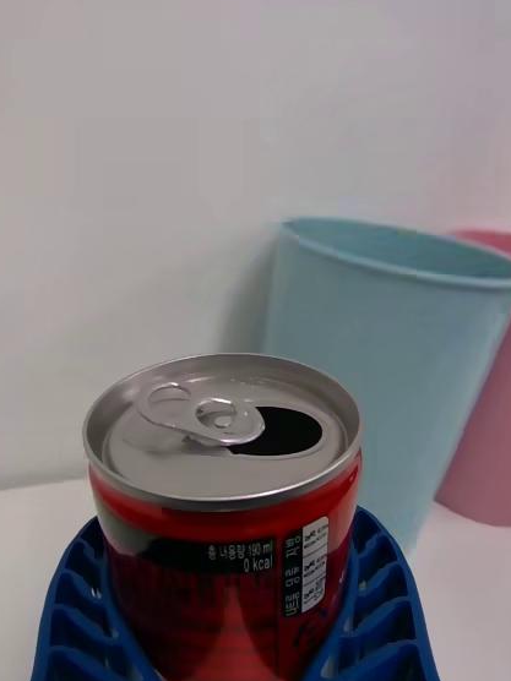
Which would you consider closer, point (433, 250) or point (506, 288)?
point (506, 288)

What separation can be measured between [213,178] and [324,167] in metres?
0.09

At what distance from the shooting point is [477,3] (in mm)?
366

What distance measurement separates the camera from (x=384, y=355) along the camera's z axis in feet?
0.91

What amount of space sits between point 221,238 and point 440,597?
30.5cm

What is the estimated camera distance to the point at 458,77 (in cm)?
38.4

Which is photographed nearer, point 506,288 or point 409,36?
point 506,288

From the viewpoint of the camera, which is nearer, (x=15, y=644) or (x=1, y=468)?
(x=15, y=644)

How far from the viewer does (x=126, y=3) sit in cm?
28.0

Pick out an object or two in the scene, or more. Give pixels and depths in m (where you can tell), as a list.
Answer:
- light blue bin (389, 364): 0.279 m
- red can (224, 511)

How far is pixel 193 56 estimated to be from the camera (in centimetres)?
30.5

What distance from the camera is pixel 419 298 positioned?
0.852 feet

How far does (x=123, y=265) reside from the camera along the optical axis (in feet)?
1.11

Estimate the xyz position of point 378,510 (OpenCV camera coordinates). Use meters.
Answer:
(0.083, 0.115, 0.324)

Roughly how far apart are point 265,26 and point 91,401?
0.951 ft

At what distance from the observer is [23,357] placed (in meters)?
0.34

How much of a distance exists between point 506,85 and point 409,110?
95mm

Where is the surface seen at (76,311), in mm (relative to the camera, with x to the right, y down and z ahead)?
(-128, -20, 339)
